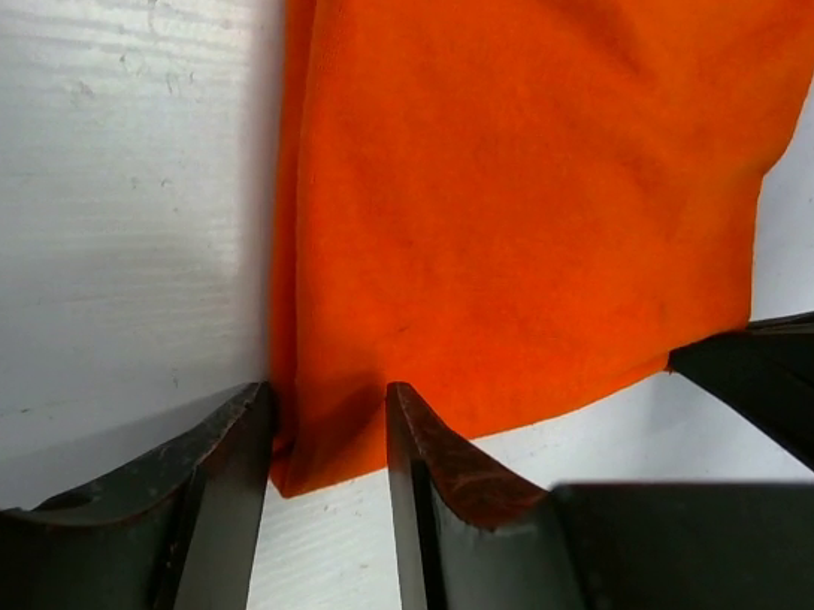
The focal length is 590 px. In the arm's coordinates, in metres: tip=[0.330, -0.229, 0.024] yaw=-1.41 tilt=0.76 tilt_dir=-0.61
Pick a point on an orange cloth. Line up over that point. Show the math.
Orange cloth: pixel (527, 150)
Spot straight below the gripper: (324, 394)
Error right in the picture ≈ 0.067 m
Error up in the picture ≈ 0.057 m
Picture right, in the arm's axes = (cos(yaw), sin(yaw)) = (cos(-1.41), sin(-1.41)) = (0.160, -0.987)
Picture up, in the arm's axes = (-sin(yaw), cos(yaw)) = (0.987, 0.160)
Move = error right · picture right + error up · picture up = 0.067 · (0.160, -0.987) + 0.057 · (0.987, 0.160) = (0.067, -0.057) m
Target = tip + move = (0.330, -0.229) + (0.067, -0.057) = (0.397, -0.286) m
Length of the move = √(0.067² + (-0.057)²) = 0.088 m
Lined up before moving (within 0.02 m)? 0.088 ≥ 0.02, so no
